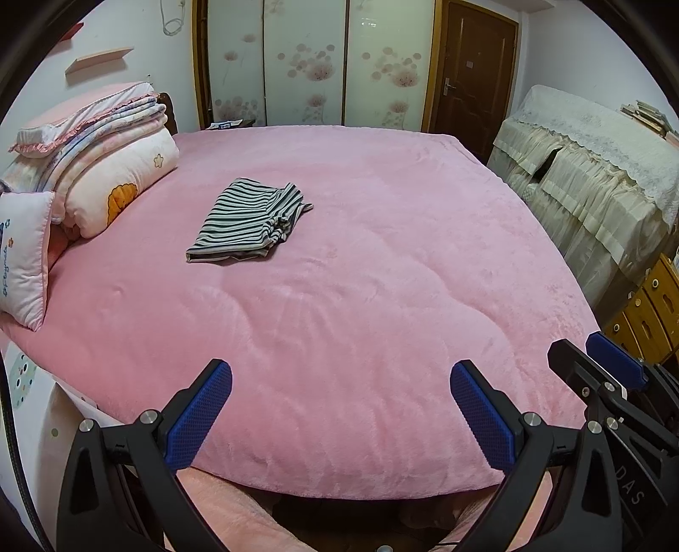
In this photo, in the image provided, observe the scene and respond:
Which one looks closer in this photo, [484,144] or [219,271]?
[219,271]

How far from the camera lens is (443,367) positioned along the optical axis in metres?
0.350

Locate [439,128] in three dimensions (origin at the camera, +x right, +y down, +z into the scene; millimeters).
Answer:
(1130, -1781, 2386)

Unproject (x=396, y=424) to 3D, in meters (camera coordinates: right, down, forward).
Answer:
(0.074, 0.177, 0.296)

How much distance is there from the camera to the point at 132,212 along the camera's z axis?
0.680m

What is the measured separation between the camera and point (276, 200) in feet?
1.951

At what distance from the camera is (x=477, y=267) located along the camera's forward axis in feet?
1.663

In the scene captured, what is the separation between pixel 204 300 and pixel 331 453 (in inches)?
13.21

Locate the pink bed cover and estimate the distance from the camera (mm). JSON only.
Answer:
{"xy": [361, 297], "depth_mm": 441}

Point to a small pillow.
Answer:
(24, 254)

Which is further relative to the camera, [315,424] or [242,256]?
[242,256]

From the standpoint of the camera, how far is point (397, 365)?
1.161 ft

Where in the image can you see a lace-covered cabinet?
(594, 169)

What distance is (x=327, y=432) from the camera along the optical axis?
0.290 metres

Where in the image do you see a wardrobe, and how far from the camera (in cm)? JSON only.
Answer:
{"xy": [314, 63], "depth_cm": 155.9}

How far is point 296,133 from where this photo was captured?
128.3 cm

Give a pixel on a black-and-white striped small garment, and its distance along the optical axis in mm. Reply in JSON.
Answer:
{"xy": [250, 221], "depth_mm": 548}

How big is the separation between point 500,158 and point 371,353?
1.961m

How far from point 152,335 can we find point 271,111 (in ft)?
7.449

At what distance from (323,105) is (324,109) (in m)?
0.044

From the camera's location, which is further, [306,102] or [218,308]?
[306,102]

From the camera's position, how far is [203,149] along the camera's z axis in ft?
3.821
